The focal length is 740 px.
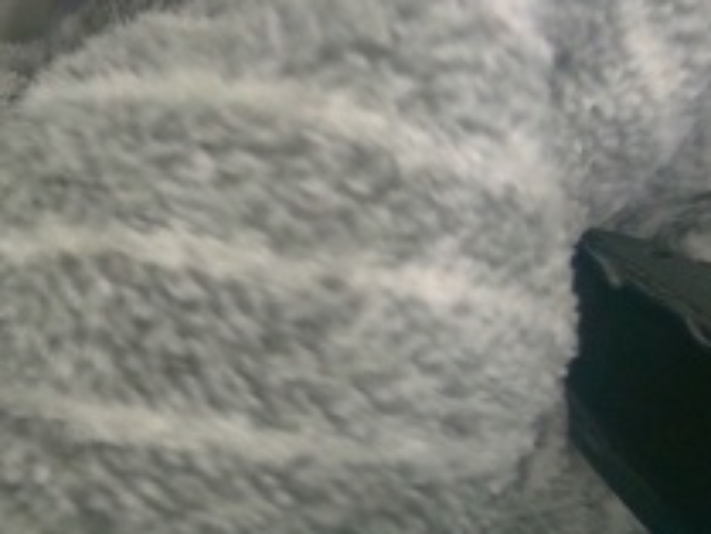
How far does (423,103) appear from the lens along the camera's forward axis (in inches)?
2.69

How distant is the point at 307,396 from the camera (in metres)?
0.064

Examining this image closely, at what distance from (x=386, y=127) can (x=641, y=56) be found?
1.34 inches

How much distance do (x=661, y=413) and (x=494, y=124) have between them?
3.6 cm

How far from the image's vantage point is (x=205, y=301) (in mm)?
62

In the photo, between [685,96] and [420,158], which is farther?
[685,96]

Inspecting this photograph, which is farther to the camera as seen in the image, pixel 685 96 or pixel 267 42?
pixel 685 96

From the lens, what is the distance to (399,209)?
0.066m

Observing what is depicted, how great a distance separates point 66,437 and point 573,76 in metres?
0.063

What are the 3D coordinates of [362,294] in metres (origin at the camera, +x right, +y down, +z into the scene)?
(0.000, 0.002, 0.065)

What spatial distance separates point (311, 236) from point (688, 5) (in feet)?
0.168

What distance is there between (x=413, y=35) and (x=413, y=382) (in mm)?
31

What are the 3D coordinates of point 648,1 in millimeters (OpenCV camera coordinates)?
(30, -28, 83)

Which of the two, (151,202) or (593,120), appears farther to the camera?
(593,120)

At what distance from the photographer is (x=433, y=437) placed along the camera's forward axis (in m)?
0.067

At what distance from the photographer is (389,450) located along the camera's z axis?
6.6 centimetres

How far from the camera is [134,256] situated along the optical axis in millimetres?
63

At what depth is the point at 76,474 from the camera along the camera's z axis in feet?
0.206

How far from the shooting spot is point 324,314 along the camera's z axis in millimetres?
64

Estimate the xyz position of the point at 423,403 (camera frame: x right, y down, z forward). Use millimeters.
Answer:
(6, 12, 67)

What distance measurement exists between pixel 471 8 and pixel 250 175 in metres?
0.026
